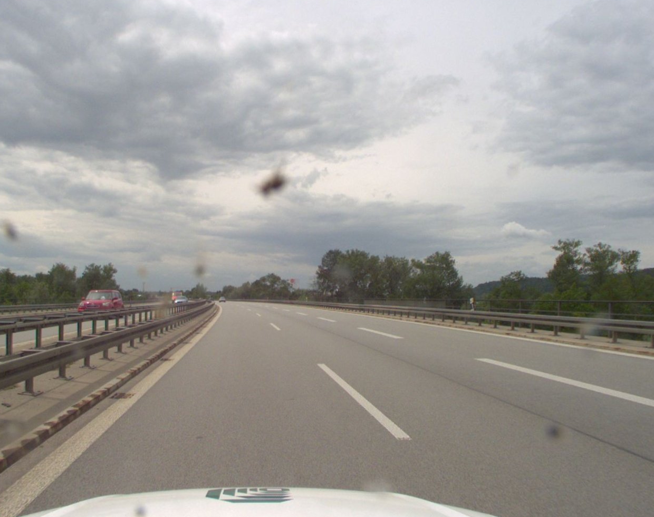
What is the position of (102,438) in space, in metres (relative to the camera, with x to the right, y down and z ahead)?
(-2.49, 1.94, 5.18)

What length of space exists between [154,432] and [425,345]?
10.8 meters

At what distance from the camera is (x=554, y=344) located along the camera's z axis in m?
15.2

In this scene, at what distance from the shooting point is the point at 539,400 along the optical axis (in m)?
7.47

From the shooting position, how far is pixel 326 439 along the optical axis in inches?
206

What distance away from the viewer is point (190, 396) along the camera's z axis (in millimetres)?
7329

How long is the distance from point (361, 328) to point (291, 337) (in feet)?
16.5

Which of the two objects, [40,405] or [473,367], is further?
[473,367]

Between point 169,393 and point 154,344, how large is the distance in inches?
280

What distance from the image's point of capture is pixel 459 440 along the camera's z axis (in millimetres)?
5340

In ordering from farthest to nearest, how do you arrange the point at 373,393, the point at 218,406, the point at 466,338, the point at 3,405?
1. the point at 466,338
2. the point at 373,393
3. the point at 218,406
4. the point at 3,405

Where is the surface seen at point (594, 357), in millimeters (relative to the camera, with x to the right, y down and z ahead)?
(5603, 2159, 12094)

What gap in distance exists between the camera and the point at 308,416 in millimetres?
6216

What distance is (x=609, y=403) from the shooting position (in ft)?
23.9

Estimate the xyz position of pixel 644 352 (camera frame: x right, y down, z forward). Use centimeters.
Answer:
(707, 218, 1304)

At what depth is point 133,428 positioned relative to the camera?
18.0 feet

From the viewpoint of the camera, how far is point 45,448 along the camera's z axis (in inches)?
183

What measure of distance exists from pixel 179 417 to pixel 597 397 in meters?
5.73

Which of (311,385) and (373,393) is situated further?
(311,385)

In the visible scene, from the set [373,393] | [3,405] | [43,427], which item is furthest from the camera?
[373,393]

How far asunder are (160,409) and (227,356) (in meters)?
5.87

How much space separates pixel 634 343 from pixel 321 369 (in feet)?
29.6

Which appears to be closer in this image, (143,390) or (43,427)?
(43,427)
